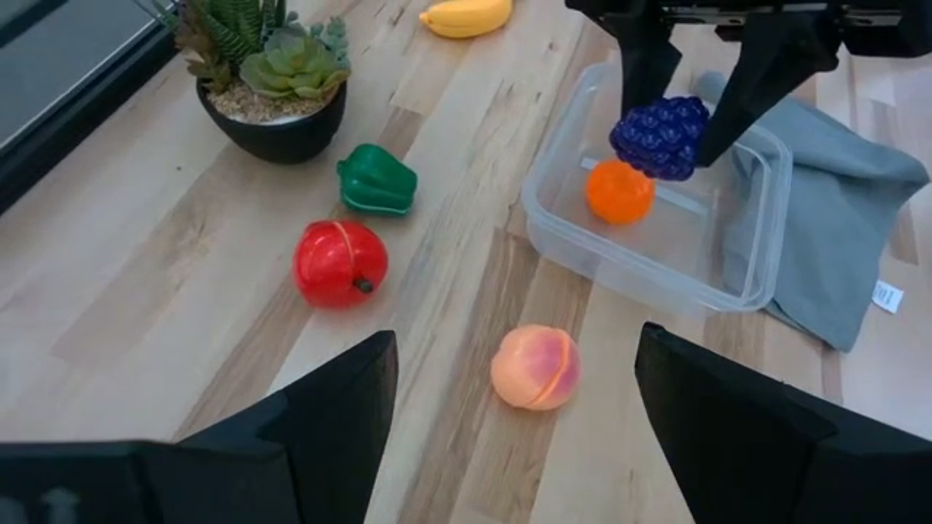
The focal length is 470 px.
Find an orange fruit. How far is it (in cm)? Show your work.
Pixel: (619, 192)
Opposite edges: (587, 181), (649, 206)
Apparent span = sqrt((649 - 587)^2 + (206 - 181)^2) = 67 px
Physical span: about 5.0 cm
Depth = focal length * physical span / apparent span = 470 * 5.0 / 67 = 35.1 cm
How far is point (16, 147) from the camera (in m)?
0.33
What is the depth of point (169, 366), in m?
0.29
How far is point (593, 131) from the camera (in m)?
0.43
